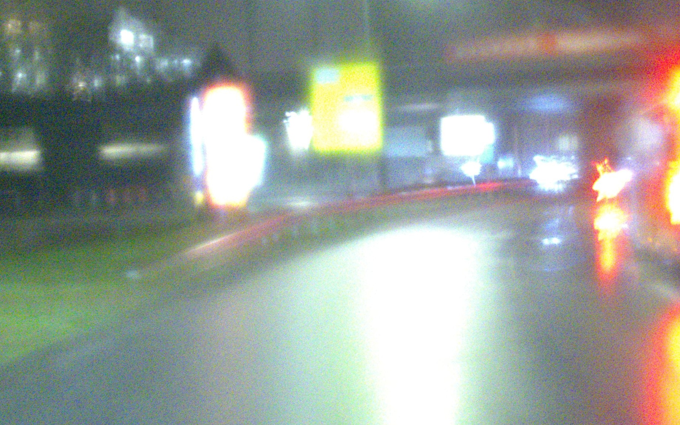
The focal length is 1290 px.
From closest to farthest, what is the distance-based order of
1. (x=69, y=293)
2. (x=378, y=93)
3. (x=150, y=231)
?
1. (x=69, y=293)
2. (x=150, y=231)
3. (x=378, y=93)

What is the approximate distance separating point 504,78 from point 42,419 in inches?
2050

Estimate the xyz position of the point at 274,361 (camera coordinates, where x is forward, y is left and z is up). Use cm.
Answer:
(1070, 55, -123)

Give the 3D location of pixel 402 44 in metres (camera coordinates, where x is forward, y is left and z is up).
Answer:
(45.58, -2.21, 5.89)

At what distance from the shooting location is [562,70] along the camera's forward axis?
62680mm

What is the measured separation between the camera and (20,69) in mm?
16518

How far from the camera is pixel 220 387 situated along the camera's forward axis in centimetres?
940

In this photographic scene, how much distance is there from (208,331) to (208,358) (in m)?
1.96

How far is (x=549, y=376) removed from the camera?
10.0 m

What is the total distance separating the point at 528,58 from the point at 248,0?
19.9m

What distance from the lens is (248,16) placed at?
45.7 m

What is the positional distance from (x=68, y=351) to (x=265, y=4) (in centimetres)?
3563

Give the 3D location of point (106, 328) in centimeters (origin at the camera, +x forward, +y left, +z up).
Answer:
(1262, 229, -112)

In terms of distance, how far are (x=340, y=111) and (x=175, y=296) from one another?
101 ft

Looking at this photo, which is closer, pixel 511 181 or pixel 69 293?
pixel 69 293

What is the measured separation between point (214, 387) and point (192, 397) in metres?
0.47

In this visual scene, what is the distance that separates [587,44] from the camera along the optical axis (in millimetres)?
59499

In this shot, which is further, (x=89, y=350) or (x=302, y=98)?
(x=302, y=98)

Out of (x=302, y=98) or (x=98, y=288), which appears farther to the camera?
(x=302, y=98)

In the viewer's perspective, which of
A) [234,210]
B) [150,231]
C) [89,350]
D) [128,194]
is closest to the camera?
[89,350]

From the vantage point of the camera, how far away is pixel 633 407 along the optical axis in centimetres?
872

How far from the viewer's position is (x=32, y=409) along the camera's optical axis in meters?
8.45

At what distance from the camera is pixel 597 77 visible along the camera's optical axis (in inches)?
2423
